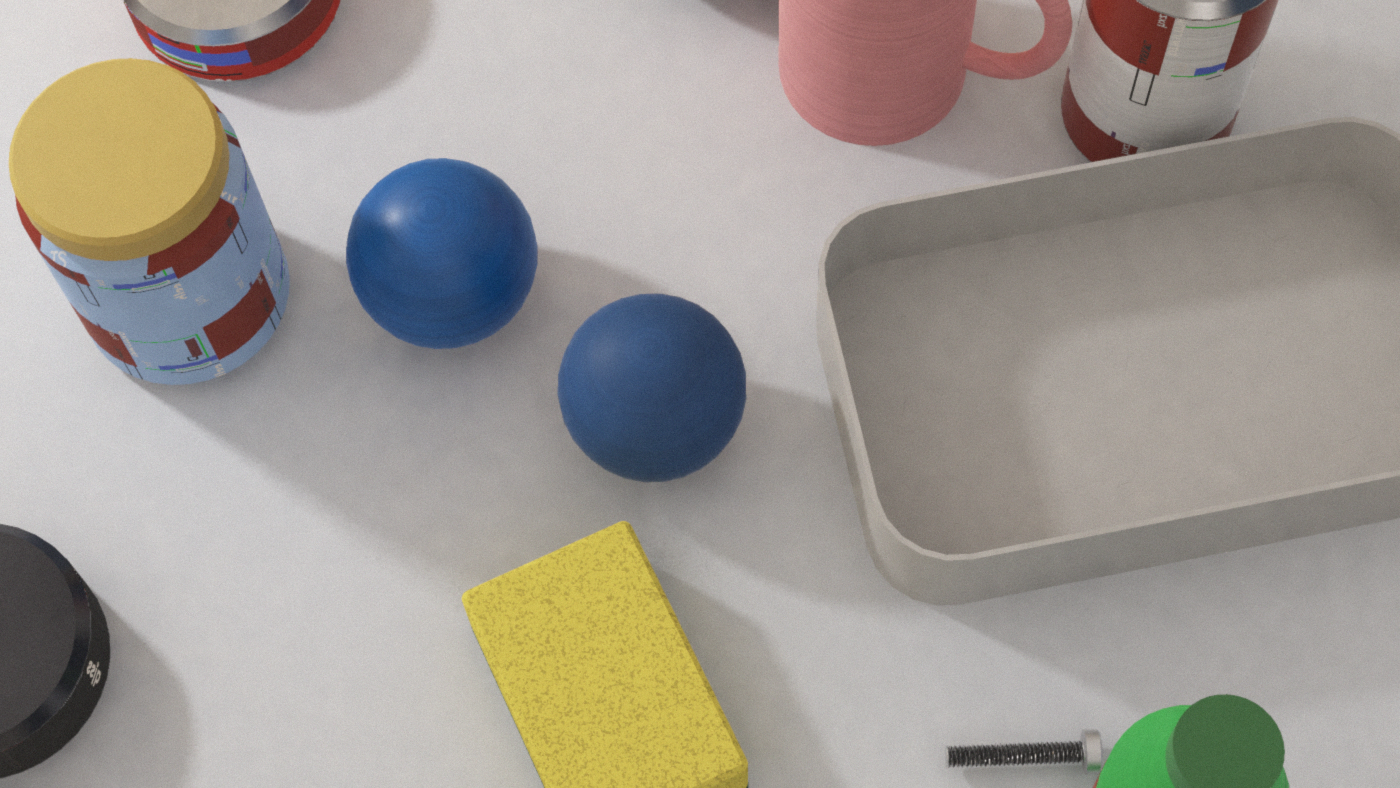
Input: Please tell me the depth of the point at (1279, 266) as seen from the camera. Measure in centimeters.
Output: 88.4
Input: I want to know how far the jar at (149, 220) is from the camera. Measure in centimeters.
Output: 77.8
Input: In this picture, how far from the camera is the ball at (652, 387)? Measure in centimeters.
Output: 80.4
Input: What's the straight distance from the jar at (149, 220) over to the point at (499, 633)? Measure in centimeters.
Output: 18.0
